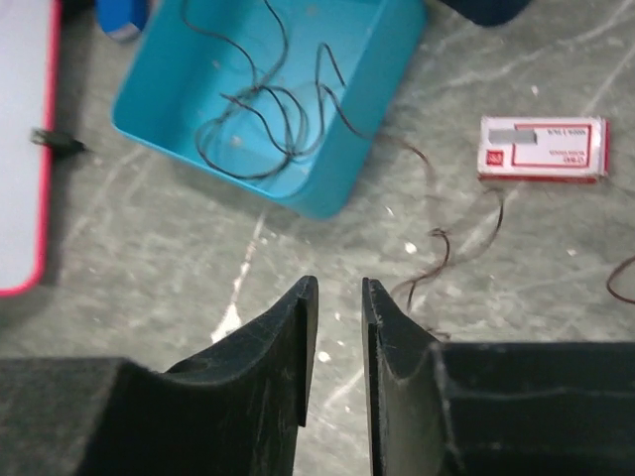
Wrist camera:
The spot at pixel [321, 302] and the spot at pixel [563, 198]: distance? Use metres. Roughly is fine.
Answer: It's about 0.17 metres.
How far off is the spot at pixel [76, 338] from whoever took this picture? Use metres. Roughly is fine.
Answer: Somewhere near 0.39 metres.
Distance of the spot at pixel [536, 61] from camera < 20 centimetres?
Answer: No
